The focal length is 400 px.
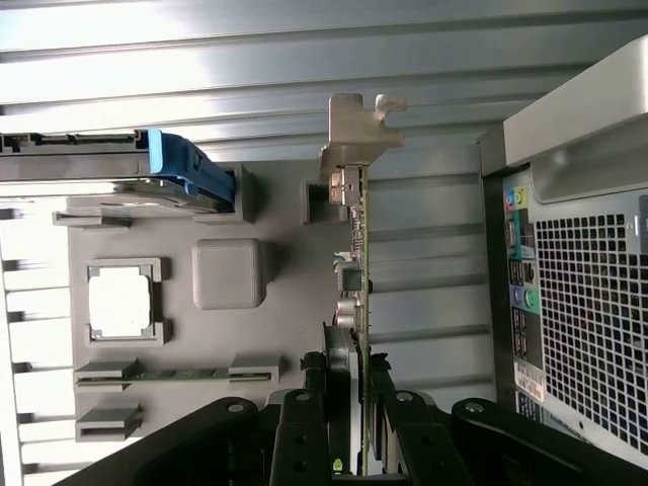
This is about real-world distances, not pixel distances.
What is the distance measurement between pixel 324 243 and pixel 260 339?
8.8 cm

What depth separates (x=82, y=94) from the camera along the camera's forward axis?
30.8 cm

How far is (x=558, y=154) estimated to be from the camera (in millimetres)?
229

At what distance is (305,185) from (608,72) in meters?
0.167

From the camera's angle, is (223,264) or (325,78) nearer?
(223,264)

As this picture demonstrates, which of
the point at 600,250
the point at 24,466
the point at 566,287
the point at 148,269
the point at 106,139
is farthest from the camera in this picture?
the point at 24,466

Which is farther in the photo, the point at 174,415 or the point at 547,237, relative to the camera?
the point at 174,415

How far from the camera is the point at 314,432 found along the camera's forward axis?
8.8cm

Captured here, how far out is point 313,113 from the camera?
1.011 ft

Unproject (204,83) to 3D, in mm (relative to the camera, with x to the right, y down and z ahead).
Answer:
(-92, -128, 307)

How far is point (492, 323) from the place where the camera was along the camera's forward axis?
11.58 inches

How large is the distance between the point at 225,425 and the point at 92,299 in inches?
9.41

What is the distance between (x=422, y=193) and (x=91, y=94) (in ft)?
0.883

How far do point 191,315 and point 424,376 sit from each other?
186mm

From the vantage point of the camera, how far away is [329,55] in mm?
307

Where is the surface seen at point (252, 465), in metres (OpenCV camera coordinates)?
(-0.018, 0.054, 0.099)

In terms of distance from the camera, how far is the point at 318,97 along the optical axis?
0.308 metres

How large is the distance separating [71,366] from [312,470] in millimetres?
310

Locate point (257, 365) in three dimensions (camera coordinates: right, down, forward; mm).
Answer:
(-47, 84, 286)

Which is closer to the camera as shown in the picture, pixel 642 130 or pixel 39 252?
pixel 642 130

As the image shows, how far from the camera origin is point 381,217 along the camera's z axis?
309 millimetres

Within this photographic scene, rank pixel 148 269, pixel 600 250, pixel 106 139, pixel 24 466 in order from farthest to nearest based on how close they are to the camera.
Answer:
pixel 24 466 → pixel 148 269 → pixel 600 250 → pixel 106 139

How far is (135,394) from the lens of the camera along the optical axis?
30.3 cm
